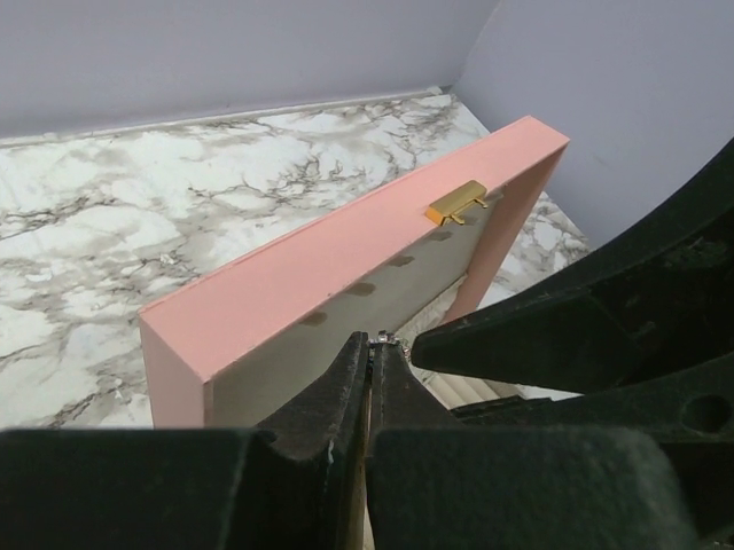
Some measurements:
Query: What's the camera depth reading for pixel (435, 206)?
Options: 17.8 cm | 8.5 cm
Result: 17.8 cm
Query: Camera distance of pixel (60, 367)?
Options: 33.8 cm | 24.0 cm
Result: 33.8 cm
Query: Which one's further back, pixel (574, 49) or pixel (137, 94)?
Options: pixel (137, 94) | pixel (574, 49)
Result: pixel (574, 49)
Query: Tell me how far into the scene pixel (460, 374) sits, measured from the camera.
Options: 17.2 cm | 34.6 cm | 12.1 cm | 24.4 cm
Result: 17.2 cm
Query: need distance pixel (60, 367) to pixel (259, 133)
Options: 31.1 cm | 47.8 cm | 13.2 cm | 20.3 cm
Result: 31.1 cm
